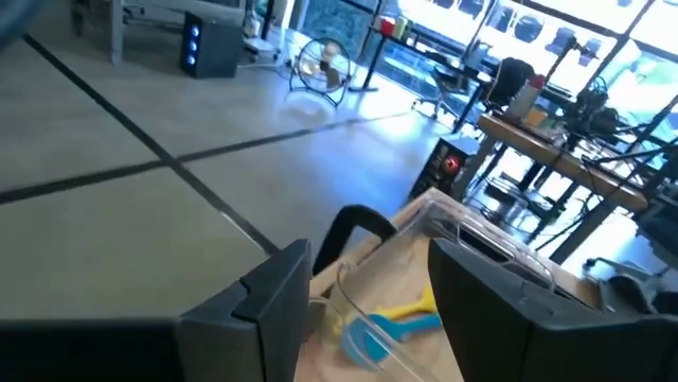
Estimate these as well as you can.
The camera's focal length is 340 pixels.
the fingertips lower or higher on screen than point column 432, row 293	higher
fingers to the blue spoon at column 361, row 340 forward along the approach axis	0.178m
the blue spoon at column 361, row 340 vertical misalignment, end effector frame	down 0.200m
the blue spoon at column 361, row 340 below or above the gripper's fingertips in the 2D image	below
